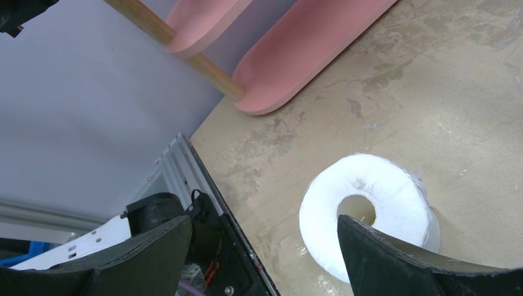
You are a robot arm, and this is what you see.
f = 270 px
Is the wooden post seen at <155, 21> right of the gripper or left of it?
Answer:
Left.
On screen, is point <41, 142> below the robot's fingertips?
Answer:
No.
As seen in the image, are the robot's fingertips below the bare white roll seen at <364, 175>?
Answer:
Yes.
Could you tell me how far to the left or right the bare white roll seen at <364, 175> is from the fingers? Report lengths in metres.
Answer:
Right by 0.093 metres.
